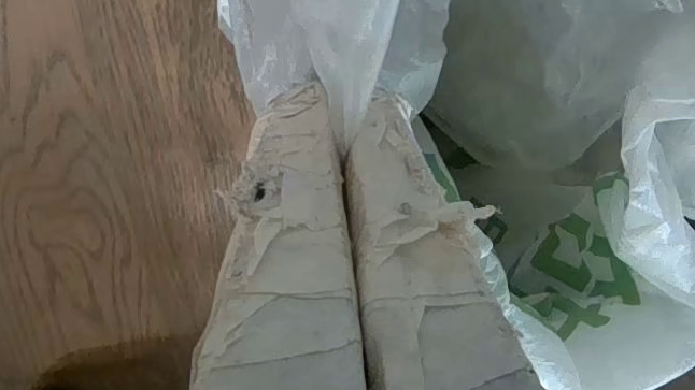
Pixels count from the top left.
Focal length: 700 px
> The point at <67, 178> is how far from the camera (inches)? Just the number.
17.5
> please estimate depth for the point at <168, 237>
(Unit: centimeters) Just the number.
47.8
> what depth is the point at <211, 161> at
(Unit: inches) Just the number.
18.0
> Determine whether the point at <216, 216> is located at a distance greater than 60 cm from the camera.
no
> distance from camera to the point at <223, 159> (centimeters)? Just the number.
45.8
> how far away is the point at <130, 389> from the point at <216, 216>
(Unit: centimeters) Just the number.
16.8
